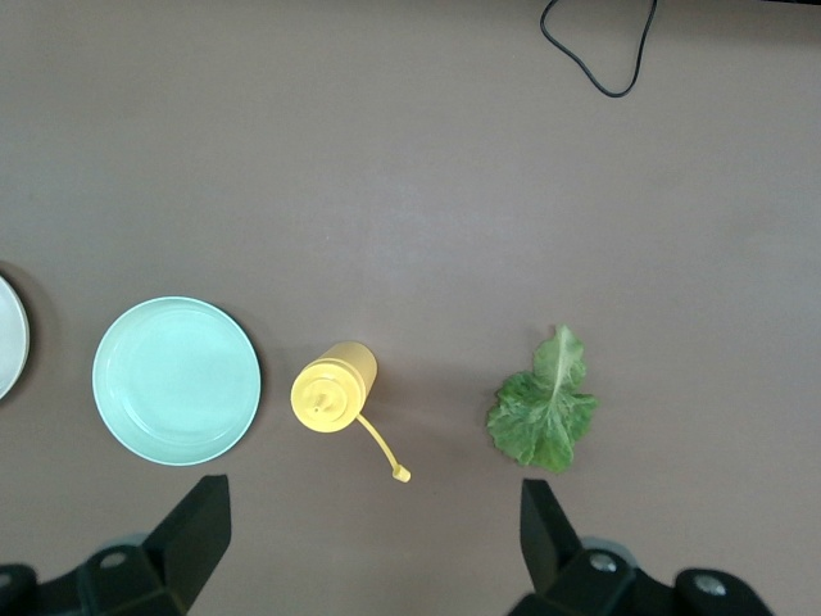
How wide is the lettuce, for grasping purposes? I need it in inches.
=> Approximately 4.2 inches.
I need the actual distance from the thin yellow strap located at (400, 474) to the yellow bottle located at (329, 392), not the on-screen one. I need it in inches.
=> 5.6 inches
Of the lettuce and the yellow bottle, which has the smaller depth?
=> The yellow bottle is nearer the lens.
